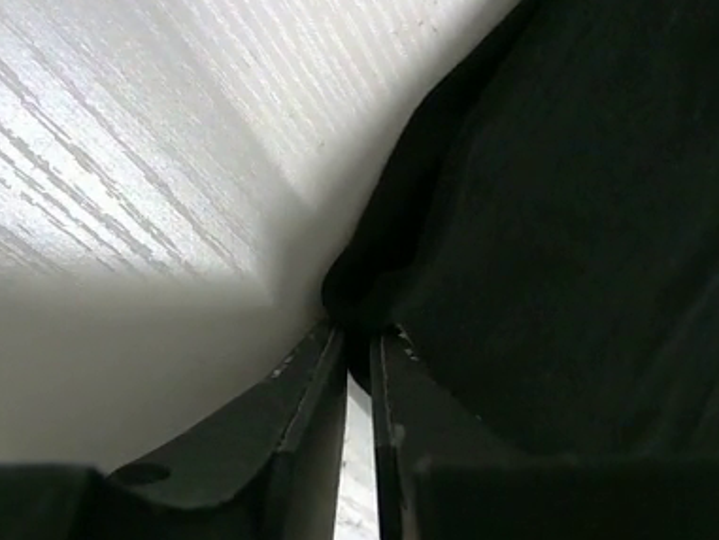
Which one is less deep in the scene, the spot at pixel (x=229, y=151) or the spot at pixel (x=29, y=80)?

the spot at pixel (x=29, y=80)

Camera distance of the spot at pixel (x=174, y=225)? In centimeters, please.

about 12.2 centimeters

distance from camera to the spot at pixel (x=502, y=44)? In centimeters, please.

about 17.0 centimeters

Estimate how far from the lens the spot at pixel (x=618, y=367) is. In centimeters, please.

about 24.9 centimeters

